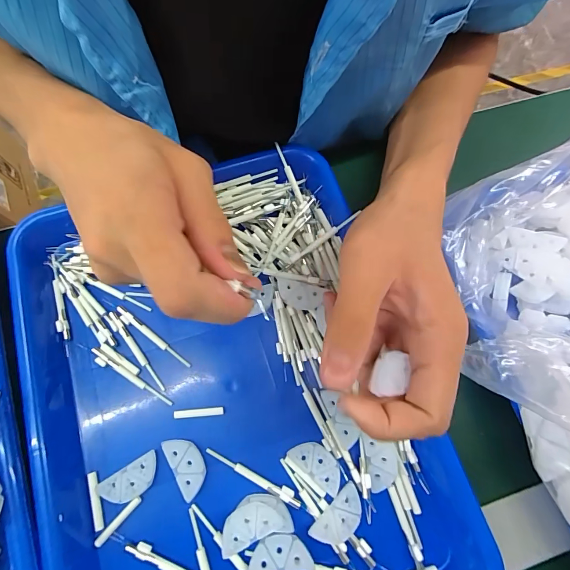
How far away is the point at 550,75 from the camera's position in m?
1.26

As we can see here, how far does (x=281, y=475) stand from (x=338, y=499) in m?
0.04

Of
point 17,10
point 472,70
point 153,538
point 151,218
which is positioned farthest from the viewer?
point 472,70

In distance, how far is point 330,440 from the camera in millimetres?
239

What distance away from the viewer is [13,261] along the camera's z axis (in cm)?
24.0

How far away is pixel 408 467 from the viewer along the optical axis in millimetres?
234

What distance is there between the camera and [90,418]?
235mm

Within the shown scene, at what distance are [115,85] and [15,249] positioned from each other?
0.14m

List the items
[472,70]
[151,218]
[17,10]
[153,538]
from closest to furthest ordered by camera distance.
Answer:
[151,218] → [17,10] → [153,538] → [472,70]

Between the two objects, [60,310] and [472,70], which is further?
[472,70]

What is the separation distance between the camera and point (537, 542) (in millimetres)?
240

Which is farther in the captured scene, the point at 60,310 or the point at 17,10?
the point at 60,310

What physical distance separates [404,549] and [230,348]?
170 millimetres

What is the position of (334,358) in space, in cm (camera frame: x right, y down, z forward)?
(2.1, 3.2, 15.1)

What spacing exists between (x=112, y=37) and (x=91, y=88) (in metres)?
0.04

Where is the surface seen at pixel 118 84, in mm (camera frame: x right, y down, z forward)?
(-90, -109, 183)

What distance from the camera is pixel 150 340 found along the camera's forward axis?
0.824ft

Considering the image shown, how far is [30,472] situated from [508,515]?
31.3 cm

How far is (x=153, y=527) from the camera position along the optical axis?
0.720 feet

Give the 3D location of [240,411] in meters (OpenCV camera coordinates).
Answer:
(-0.031, 0.089, 0.243)

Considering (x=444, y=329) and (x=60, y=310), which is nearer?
(x=444, y=329)

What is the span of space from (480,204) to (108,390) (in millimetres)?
295

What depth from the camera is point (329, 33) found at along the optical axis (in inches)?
6.95
